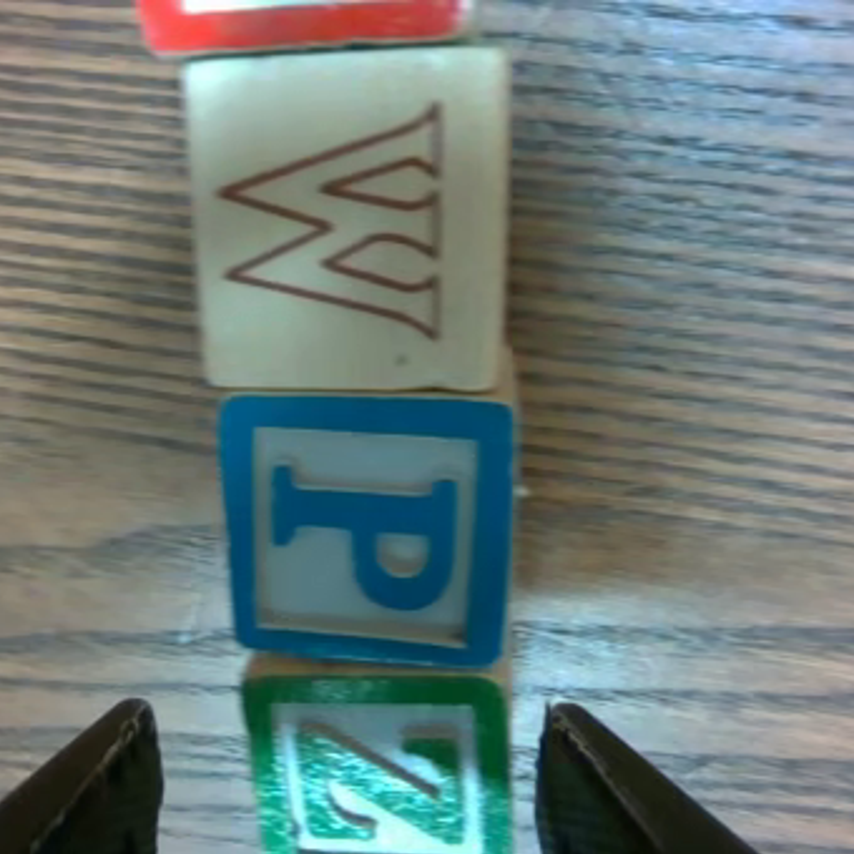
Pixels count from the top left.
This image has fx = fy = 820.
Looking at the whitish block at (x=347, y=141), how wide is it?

2.9 centimetres

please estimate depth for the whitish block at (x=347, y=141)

Maybe 7.3 centimetres.

